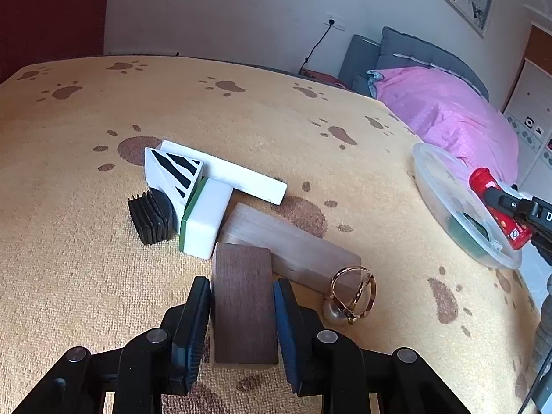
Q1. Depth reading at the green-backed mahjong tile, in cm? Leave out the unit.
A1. 13.4

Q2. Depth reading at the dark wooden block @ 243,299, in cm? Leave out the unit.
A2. 11.4

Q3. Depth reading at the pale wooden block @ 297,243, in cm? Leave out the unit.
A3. 15.4

